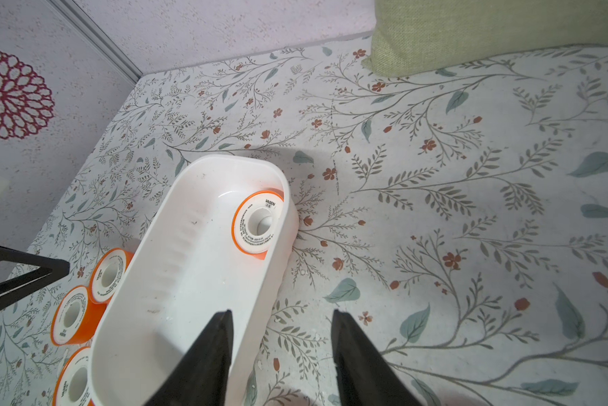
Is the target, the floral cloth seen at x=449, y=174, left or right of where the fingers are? right
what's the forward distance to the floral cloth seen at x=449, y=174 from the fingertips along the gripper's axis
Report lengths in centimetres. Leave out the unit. 15.4
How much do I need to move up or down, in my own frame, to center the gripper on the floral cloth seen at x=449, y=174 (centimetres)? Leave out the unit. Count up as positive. +0.2
